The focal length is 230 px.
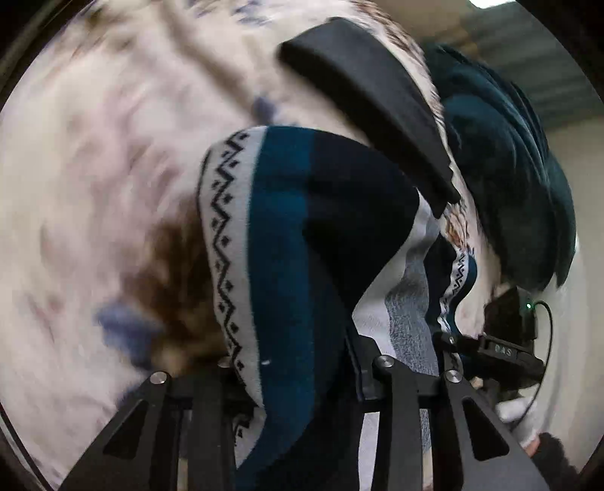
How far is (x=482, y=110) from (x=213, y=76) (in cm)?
65.6

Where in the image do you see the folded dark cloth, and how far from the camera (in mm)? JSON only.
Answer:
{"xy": [370, 113], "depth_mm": 236}

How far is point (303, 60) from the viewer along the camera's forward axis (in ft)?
0.622

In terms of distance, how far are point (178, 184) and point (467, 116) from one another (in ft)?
2.282

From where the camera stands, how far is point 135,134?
0.112 meters

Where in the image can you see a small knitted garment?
[287,242]

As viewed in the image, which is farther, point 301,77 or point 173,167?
point 301,77

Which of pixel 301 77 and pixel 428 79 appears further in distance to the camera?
pixel 428 79

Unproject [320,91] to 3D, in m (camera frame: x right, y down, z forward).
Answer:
(0.016, -0.186, 0.217)

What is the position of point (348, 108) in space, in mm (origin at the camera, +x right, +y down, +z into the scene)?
(49, -172, 231)

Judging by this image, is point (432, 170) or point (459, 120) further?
point (459, 120)

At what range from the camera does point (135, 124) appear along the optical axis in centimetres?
11.1

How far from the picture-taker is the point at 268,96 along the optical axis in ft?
0.577

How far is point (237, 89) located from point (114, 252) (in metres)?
0.162

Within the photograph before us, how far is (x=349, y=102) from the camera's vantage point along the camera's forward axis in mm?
226

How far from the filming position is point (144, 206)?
11.3cm

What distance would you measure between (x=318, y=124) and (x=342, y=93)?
63mm

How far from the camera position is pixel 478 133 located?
17.19 inches

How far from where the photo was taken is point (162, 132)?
12.3 centimetres
